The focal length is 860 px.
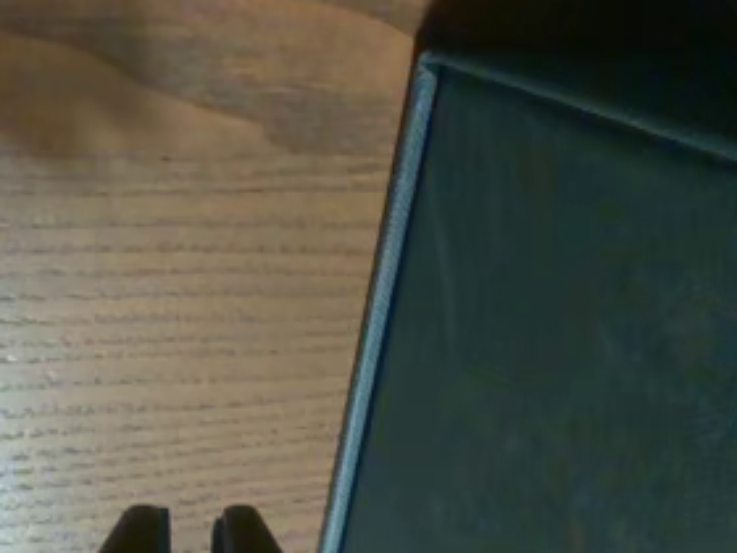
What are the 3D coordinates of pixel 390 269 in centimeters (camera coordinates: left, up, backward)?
(-0.3, 0.1, -15.3)

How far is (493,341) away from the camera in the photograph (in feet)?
0.425

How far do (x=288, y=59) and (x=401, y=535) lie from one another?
0.083 metres

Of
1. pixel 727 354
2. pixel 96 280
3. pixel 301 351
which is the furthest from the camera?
pixel 301 351

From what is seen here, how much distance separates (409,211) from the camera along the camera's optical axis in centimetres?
14.8

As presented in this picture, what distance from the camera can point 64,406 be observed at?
0.132 metres

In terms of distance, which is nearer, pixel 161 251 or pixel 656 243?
pixel 656 243

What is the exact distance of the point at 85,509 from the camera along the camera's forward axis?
0.143 meters

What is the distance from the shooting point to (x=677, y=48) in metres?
0.173

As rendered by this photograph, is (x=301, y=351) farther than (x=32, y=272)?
Yes

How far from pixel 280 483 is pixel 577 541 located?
65mm

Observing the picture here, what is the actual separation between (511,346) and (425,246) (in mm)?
26

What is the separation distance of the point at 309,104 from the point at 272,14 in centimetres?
1.6

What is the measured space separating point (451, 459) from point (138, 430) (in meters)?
0.051

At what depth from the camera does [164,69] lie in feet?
0.384

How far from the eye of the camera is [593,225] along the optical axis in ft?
0.369

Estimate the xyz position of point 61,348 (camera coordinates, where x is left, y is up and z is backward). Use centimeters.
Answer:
(4.8, -1.1, -12.7)

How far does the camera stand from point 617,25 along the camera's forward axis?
0.163 metres

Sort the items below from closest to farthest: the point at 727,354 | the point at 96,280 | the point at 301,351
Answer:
the point at 727,354
the point at 96,280
the point at 301,351

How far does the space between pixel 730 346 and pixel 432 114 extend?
0.059m

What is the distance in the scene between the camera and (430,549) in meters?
0.147

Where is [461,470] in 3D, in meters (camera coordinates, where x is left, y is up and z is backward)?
(-0.013, -0.029, -0.137)

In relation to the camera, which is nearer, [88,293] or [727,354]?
[727,354]
